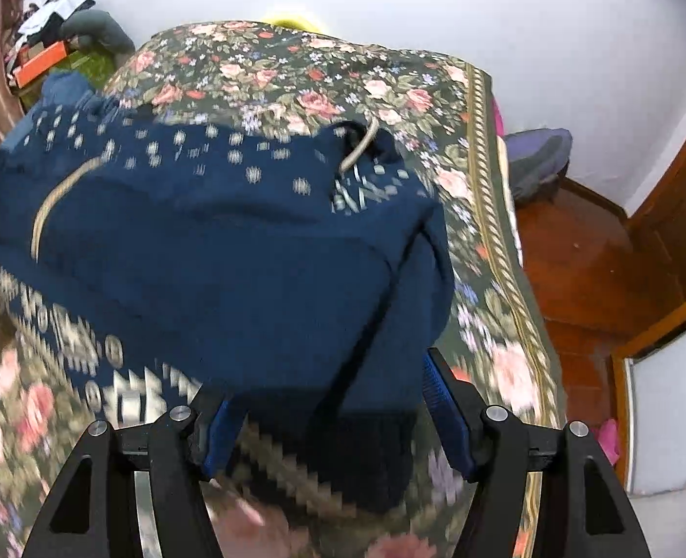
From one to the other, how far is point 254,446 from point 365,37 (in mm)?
1319

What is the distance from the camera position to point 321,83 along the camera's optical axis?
0.391 metres

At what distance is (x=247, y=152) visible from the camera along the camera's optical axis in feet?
0.605

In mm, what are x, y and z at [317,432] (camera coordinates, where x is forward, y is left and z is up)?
(103, 9, -58)

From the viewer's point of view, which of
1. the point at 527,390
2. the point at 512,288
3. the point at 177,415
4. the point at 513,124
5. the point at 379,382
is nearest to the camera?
the point at 177,415

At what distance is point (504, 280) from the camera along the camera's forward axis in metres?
0.273

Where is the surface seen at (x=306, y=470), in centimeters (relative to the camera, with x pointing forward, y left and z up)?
(10.2, 1.4, -7.6)

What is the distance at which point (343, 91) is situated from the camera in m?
0.387

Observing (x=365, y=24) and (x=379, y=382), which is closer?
(x=379, y=382)

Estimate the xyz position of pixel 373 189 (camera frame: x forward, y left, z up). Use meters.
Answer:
(0.190, -0.020, 0.058)

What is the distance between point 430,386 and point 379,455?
0.036m

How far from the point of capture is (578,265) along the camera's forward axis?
3.228 feet

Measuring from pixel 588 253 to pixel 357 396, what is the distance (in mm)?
1470

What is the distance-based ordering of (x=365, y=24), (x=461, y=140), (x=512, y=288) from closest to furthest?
(x=512, y=288) < (x=461, y=140) < (x=365, y=24)

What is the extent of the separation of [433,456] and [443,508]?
2.9 centimetres

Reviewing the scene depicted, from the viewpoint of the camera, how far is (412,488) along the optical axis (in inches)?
4.26

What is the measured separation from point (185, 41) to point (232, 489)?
0.652 m

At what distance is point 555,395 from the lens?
0.178 meters

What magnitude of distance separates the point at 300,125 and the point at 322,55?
9.00 inches

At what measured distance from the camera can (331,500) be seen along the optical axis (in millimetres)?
99

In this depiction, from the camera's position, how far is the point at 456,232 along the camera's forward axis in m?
0.295

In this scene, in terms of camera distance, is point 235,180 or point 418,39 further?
point 418,39

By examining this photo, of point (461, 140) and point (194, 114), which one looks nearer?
point (194, 114)
